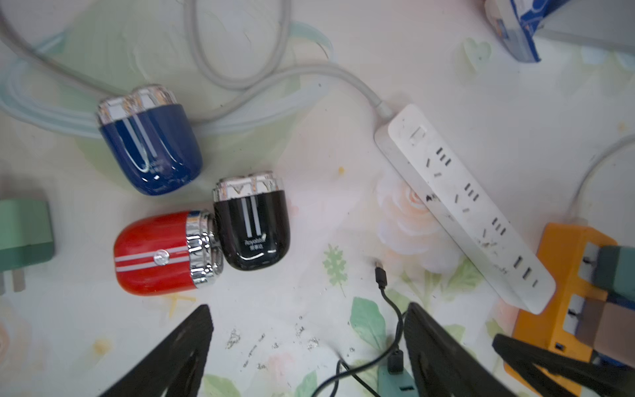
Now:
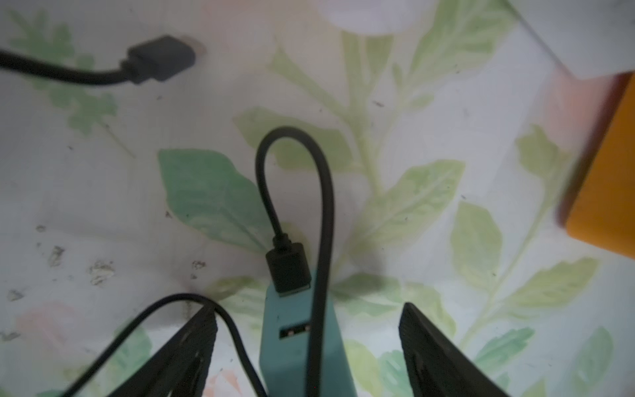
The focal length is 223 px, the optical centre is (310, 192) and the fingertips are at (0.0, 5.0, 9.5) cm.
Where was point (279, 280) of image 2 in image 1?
[391, 366]
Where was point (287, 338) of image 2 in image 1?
[402, 391]
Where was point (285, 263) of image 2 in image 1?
[396, 360]
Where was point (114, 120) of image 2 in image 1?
[344, 282]
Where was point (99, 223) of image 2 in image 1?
[322, 320]
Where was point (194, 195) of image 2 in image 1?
[360, 317]
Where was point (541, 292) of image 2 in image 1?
out of view
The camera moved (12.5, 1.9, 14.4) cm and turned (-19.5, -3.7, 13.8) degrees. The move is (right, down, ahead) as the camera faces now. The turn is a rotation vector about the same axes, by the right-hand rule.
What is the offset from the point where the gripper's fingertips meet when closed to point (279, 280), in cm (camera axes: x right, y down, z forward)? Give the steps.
Same point in image 1: (391, 366)
Lens distortion: small
Without the rotation = (391, 366) rotated by (19.5, 3.7, -13.8) degrees = (419, 249)
Disparity in x = 419 - 279 = 140 px
Pixels from centre = 419 - 310 = 109 px
Depth = (focal length * move right - pixels from centre * move ahead) / disparity = (223 * 12.5 - 109 * 14.4) / 140 = (2787.5 - 1569.6) / 140 = 1217.9 / 140 = 8.7 cm
Right of the camera: about -1.2 cm
Down from the camera: about 3.2 cm
Offset = (right, down, depth) - fingertips = (-1.2, 3.2, 8.7) - (0.0, 5.0, 9.5) = (-1.2, -1.8, -0.8) cm
Between the fingers? no
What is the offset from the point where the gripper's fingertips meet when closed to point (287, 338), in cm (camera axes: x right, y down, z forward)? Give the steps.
Same point in image 1: (402, 391)
Lens distortion: small
Without the rotation = (402, 391) rotated by (19.5, 3.7, -13.8) degrees = (430, 265)
Disparity in x = 430 - 287 = 143 px
Pixels from centre = 430 - 310 = 120 px
Depth = (focal length * move right - pixels from centre * move ahead) / disparity = (223 * 12.5 - 120 * 14.4) / 143 = (2787.5 - 1728) / 143 = 1059.5 / 143 = 7.4 cm
Right of the camera: about -0.8 cm
Down from the camera: about 4.6 cm
Offset = (right, down, depth) - fingertips = (-0.8, 4.6, 7.4) - (0.0, 5.0, 9.5) = (-0.8, -0.4, -2.1) cm
Between the fingers? maybe
